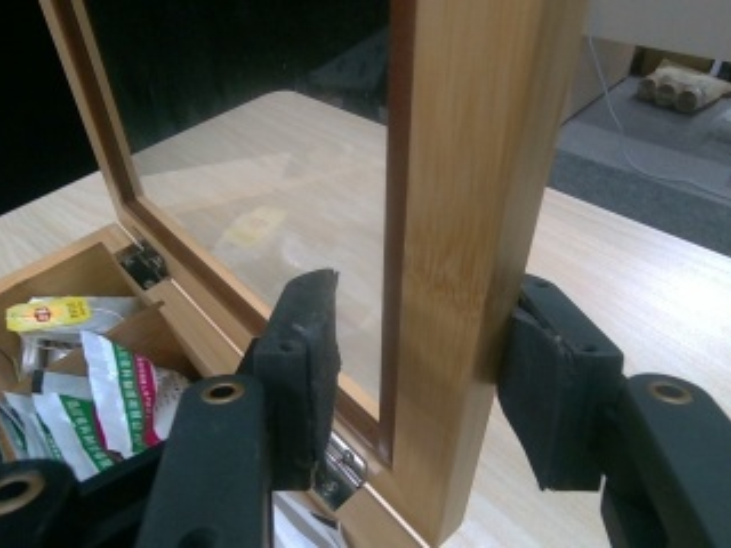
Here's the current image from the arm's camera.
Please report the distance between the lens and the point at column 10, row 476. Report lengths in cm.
Roughly 5.6 centimeters from the viewpoint.
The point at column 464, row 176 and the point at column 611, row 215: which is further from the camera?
The point at column 611, row 215 sits farther back.
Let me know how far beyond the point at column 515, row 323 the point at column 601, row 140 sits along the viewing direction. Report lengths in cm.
The point at column 601, row 140 sits 148.3 centimeters further back.
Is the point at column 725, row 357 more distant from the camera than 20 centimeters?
Yep.
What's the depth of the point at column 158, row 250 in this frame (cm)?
Approximately 23.4 centimeters.
